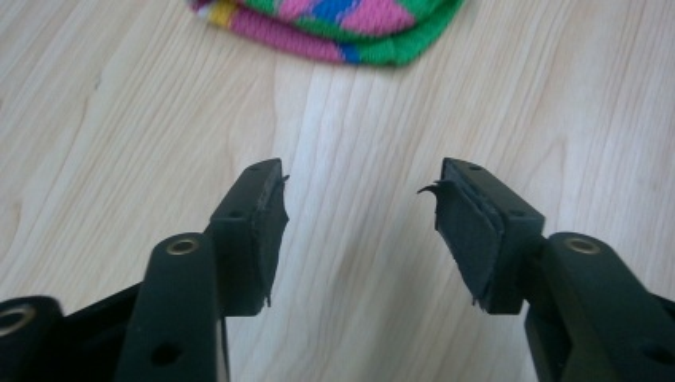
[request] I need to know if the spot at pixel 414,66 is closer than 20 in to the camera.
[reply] yes
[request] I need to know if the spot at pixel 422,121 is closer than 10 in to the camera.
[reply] yes
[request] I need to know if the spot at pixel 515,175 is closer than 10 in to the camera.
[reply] yes
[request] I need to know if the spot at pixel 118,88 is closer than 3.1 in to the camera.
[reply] no
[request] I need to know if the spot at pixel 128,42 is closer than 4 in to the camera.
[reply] no
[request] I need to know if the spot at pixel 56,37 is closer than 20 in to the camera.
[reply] yes
